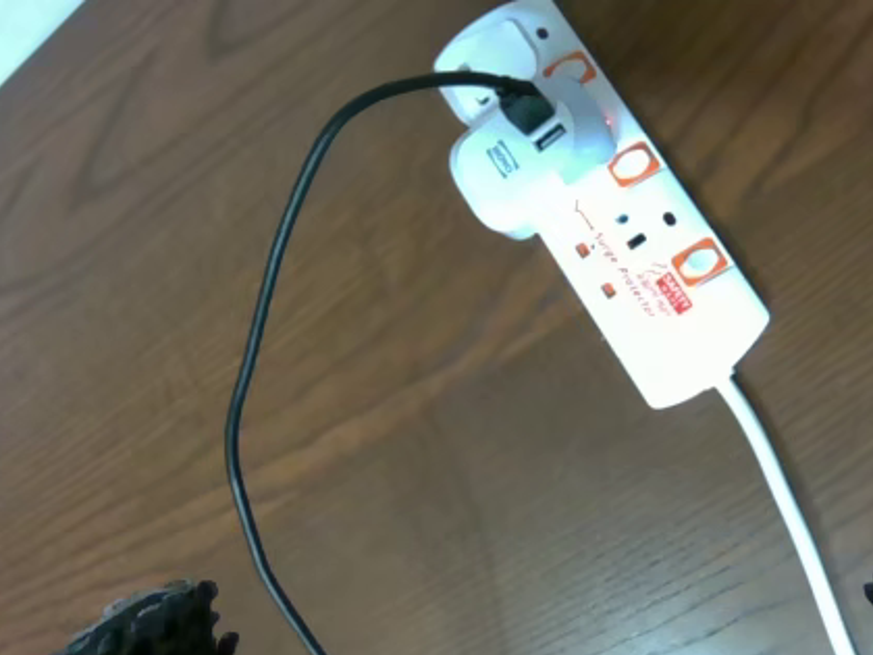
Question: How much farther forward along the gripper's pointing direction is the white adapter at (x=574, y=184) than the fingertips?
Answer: Along the tool axis, the white adapter at (x=574, y=184) sits beyond the tool tip by 0.226 m.

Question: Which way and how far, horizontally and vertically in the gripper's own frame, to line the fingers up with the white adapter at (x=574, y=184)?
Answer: In the gripper frame, pointing the fingers straight at the white adapter at (x=574, y=184) calls for a shift of 0.020 m right and 0.024 m up.

